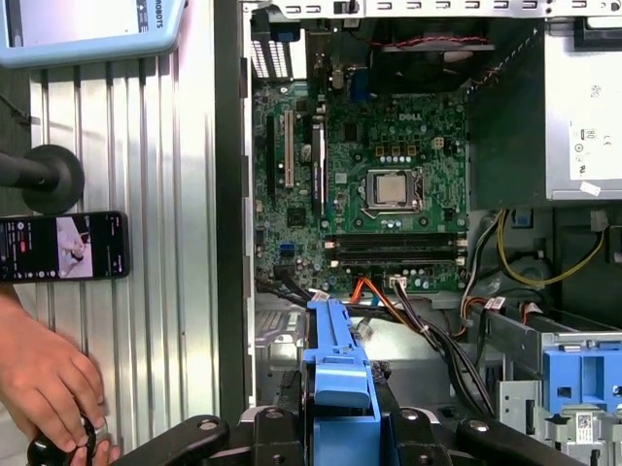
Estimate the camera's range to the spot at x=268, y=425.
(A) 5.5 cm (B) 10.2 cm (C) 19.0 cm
(B)
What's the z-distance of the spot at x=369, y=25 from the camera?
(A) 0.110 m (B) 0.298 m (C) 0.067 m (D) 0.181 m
(B)
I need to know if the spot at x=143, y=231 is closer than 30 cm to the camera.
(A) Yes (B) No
(B)
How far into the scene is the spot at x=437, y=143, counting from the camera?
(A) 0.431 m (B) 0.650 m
(A)
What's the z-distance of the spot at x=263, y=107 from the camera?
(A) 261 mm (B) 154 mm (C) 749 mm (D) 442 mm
(D)
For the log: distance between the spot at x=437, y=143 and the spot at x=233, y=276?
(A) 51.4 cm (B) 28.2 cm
(B)
